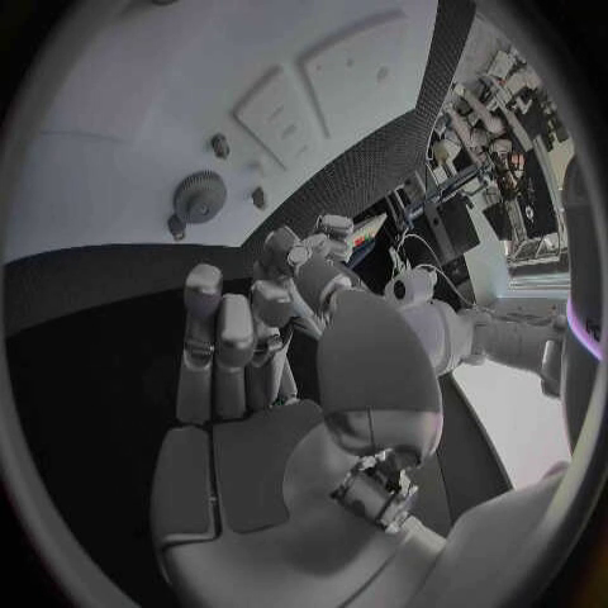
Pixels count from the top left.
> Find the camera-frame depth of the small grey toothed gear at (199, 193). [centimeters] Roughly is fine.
14
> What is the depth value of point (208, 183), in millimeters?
141
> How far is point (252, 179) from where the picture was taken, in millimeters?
190
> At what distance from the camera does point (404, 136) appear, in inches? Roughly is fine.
9
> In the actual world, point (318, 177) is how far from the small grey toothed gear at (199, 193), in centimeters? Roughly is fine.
20
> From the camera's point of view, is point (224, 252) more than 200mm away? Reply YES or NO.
YES
